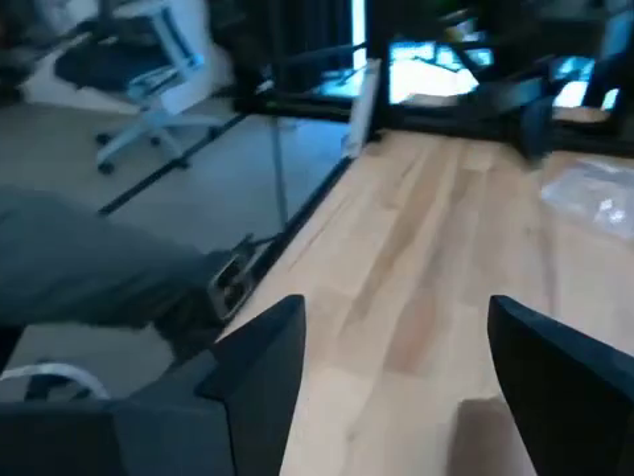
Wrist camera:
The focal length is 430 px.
> How far away from the viewer does pixel column 204, row 77 sit, in cm?
318.2 centimeters
> How far back from the lens is pixel column 632, row 320, in cm?
34.3 centimeters
> Estimate depth: pixel column 447, row 294. I need it in cm.
39.0 centimeters
> How far is pixel column 597, row 28 from where the picture was taken, in cm?
31.4 centimeters
> How far does pixel column 353, row 197 sit from pixel column 204, row 77, in cm?
299.2 centimeters
